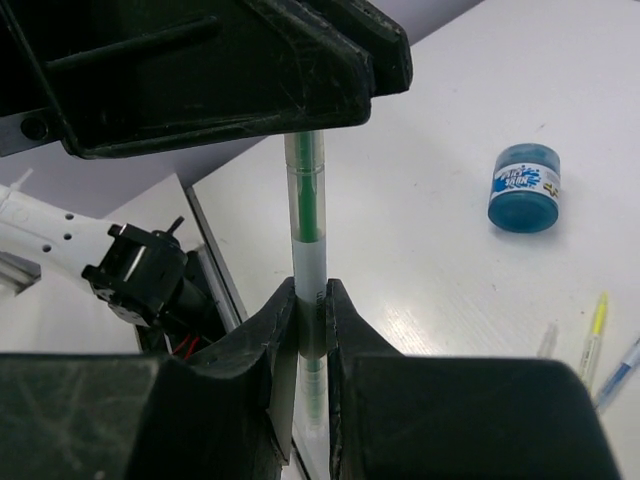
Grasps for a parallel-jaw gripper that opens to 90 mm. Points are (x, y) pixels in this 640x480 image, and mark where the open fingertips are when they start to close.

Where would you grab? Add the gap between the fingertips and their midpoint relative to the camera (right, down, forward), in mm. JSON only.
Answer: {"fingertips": [[481, 187], [571, 189]], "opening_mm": 84, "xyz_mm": [203, -51, 405]}

